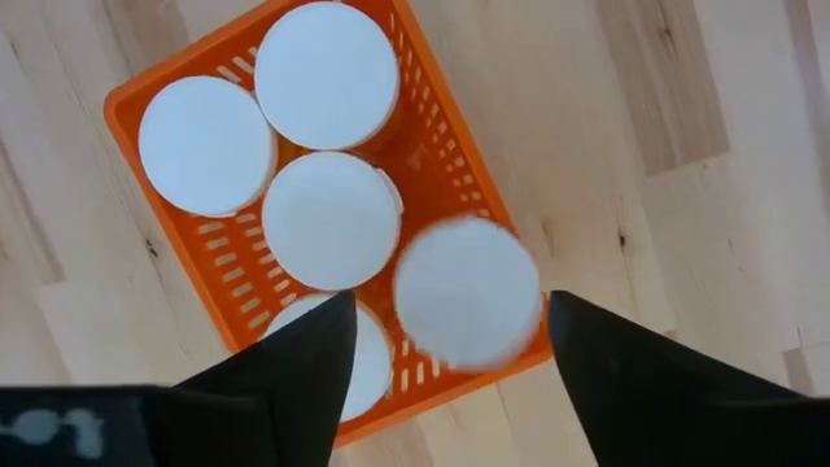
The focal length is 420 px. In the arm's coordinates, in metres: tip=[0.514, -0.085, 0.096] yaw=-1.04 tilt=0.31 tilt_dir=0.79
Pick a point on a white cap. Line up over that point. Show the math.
White cap: pixel (327, 78)
Going straight down, the gripper lands at: (456, 294)
Gap right in the image ~ -0.040 m
Gap up in the image ~ 0.068 m
Image right, in the arm's axes = (cos(yaw), sin(yaw)) = (cos(-1.04), sin(-1.04)) = (0.506, -0.862)
Image up, in the arm's axes = (-sin(yaw), cos(yaw)) = (0.862, 0.506)
Move = gap right * image right + gap up * image up = -0.040 * (0.506, -0.862) + 0.068 * (0.862, 0.506) = (0.038, 0.069) m
New position = tip + move = (0.514, -0.085) + (0.038, 0.069) = (0.552, -0.016) m
Distance to move = sqrt(0.038**2 + 0.069**2) = 0.079 m
Lined up before the move (within 0.02 m)? 0.079 >= 0.02, so no
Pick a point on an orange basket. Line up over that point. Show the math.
Orange basket: pixel (249, 276)
Going straight down, the gripper lands at: (456, 294)
Gap right in the image ~ -0.086 m
Gap up in the image ~ 0.000 m
Image right, in the arm's axes = (cos(yaw), sin(yaw)) = (cos(-1.04), sin(-1.04)) = (0.506, -0.862)
Image up, in the arm's axes = (-sin(yaw), cos(yaw)) = (0.862, 0.506)
Move = gap right * image right + gap up * image up = -0.086 * (0.506, -0.862) + 0.000 * (0.862, 0.506) = (-0.044, 0.074) m
New position = tip + move = (0.514, -0.085) + (-0.044, 0.074) = (0.470, -0.011) m
Distance to move = sqrt((-0.044)**2 + 0.074**2) = 0.086 m
Lined up before the move (within 0.02 m)? 0.086 >= 0.02, so no
